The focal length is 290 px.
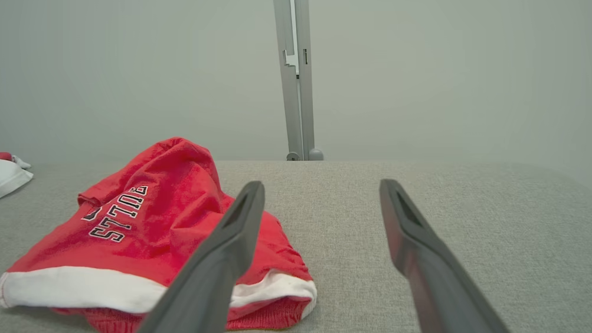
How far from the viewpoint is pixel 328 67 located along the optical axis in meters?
0.703

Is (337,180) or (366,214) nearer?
(366,214)

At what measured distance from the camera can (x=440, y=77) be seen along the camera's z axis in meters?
0.673

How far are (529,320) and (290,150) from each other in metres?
0.658

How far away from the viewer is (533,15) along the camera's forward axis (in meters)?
0.584

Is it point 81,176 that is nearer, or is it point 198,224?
point 198,224

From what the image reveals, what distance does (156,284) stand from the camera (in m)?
0.217

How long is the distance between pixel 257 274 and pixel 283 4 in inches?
24.51

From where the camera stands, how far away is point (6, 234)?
342mm

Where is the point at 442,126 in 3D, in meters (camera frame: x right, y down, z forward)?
(0.375, -0.103, 0.725)

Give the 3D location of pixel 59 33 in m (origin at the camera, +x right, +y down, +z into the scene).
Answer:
(-0.594, -0.333, 0.736)

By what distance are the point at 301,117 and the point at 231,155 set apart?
231mm

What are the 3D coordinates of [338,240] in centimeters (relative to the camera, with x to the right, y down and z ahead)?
(4.3, 7.4, 29.1)

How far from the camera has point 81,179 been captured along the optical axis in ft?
1.513

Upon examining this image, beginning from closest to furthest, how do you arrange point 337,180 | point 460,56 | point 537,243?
point 537,243 < point 337,180 < point 460,56

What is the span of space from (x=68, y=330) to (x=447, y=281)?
11.25 inches

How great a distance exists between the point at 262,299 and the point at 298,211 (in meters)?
0.141

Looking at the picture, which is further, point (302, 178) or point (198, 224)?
point (302, 178)

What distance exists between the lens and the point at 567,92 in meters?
0.642

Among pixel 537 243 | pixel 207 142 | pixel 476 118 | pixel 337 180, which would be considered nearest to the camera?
pixel 537 243

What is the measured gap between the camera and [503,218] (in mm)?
308

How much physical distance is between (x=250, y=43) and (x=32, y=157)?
2.626ft

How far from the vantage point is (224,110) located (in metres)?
0.780
